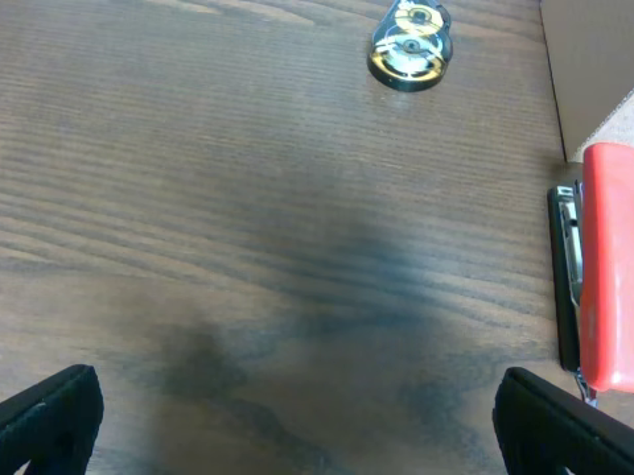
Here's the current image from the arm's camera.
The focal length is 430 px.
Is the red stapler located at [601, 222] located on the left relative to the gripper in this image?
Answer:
no
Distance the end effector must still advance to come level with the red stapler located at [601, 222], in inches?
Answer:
approximately 3.2 inches
